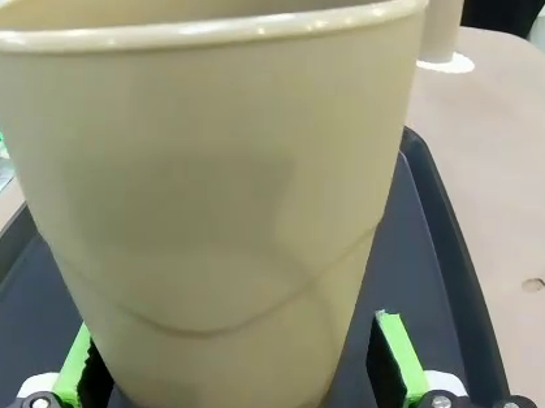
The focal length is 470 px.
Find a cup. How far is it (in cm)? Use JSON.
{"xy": [199, 113], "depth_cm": 5.3}
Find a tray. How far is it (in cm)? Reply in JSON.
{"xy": [9, 328], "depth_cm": 21.4}
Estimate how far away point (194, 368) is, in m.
0.086
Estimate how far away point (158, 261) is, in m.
0.069
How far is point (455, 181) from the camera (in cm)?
30.8
